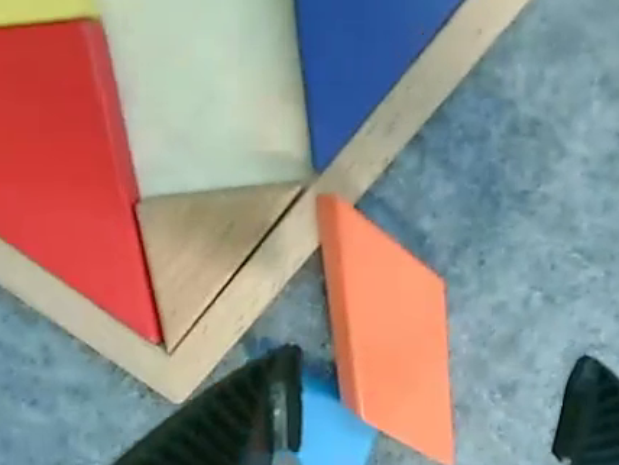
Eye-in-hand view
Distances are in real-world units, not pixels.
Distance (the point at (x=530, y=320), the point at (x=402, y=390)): 3.5 centimetres
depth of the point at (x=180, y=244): 14.0 centimetres
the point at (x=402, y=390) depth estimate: 14.2 centimetres
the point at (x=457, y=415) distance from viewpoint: 15.8 centimetres
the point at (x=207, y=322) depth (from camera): 14.5 centimetres
